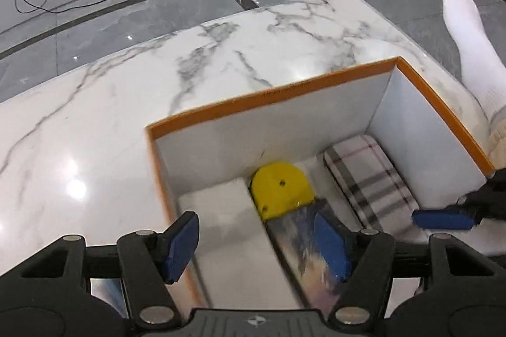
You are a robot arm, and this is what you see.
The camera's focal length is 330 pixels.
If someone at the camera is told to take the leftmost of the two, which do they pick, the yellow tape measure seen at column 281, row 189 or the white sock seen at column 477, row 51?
the yellow tape measure
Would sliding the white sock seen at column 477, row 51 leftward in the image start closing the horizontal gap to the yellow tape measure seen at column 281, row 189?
yes
